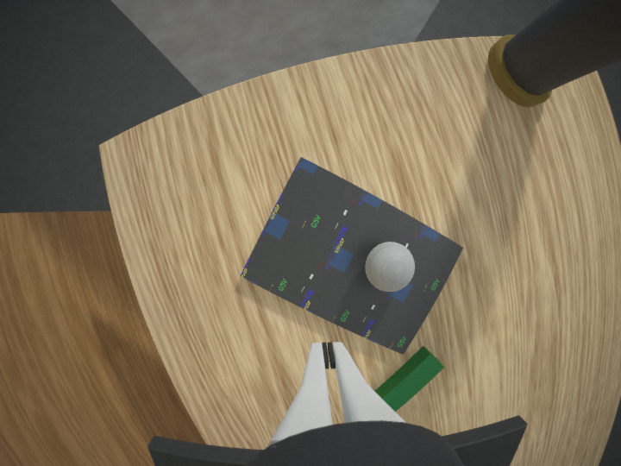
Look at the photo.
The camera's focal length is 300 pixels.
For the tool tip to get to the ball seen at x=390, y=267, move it 55 millimeters right, 24 millimeters up and 84 millimeters forward.
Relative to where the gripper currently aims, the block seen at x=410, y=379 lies 94 millimeters right and 99 millimeters down.
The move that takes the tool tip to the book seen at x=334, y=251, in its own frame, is 15 millimeters right, 31 millimeters up and 126 millimeters forward.
